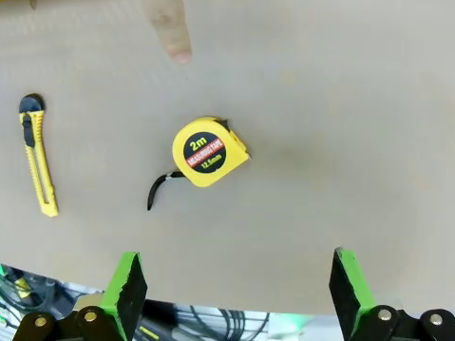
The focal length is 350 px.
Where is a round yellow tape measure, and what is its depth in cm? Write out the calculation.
Position in the image: (209, 150)
Edge pixels: (173, 144), (202, 187)
Apparent size = √((202 - 173)² + (187 - 144)²) = 52 px
Actual size ≈ 4.8 cm
Distance = focal length · actual size / apparent size = 350 · 4.8 / 52 = 32.3 cm
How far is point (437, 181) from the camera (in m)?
0.308
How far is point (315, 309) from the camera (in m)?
0.371
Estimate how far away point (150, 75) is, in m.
0.314
